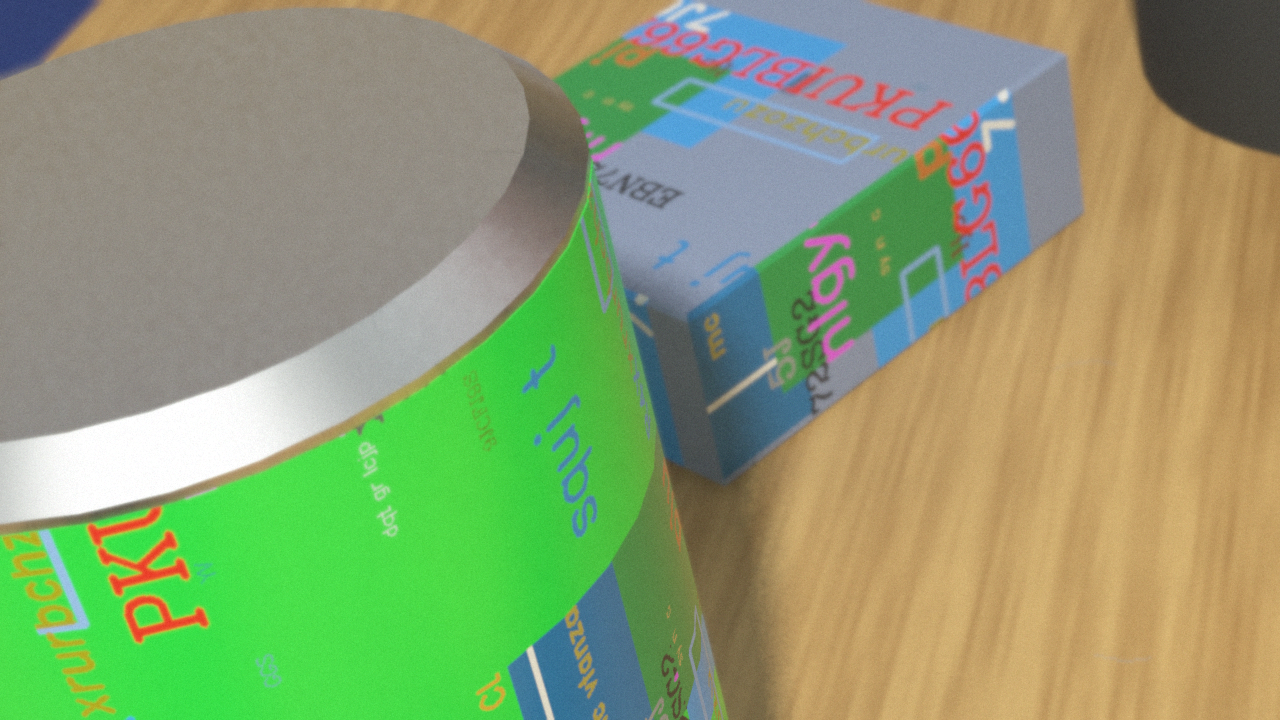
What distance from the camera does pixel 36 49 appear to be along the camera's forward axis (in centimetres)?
226.3

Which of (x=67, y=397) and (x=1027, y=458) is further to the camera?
(x=1027, y=458)

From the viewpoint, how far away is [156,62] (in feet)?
0.688

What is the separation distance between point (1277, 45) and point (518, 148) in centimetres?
20.5

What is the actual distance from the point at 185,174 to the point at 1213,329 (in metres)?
0.185

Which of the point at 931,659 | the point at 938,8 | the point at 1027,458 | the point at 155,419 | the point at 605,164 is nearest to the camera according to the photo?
the point at 155,419

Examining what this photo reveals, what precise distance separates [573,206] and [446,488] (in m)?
0.025

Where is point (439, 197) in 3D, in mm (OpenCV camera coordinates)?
(-15, -12, 178)

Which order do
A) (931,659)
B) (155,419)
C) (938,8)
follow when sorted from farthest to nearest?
(938,8)
(931,659)
(155,419)

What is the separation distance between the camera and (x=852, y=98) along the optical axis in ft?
1.141

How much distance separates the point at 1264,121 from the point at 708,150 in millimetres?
90

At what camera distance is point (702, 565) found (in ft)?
1.020

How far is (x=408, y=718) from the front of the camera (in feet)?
0.580

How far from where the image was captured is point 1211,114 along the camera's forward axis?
1.223 ft

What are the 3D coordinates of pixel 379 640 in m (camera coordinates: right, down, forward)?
(-0.019, 0.021, 0.172)

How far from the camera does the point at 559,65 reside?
44.3 centimetres

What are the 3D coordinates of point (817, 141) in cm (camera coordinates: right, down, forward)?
(2.6, -3.2, 33.9)

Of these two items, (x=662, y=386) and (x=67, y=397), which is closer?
(x=67, y=397)

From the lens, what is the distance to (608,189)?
1.115 feet

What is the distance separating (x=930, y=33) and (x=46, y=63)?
0.178 meters

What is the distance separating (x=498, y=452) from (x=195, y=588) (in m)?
0.025

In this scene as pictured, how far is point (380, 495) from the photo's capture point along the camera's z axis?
167mm
